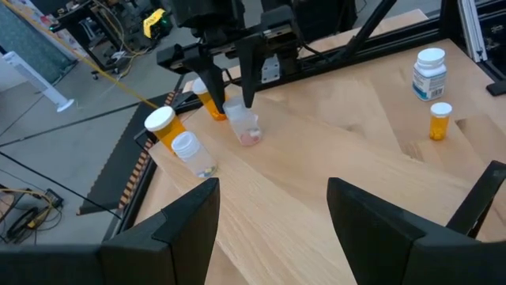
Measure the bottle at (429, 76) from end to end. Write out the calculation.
Physical span ≈ 9.0 cm
Endpoints: (428, 100), (431, 48)
Span in the image = sqrt((431 - 428)^2 + (100 - 48)^2) = 52 px
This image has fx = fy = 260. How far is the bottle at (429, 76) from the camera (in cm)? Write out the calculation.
Distance = focal length * physical span / span in the image = 260 * 9.0 / 52 = 45.0 cm
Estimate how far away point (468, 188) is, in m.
0.216
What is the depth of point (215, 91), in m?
0.325
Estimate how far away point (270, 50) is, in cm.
33.4
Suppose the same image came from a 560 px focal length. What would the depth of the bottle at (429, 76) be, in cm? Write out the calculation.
Distance = focal length * physical span / span in the image = 560 * 9.0 / 52 = 96.9 cm
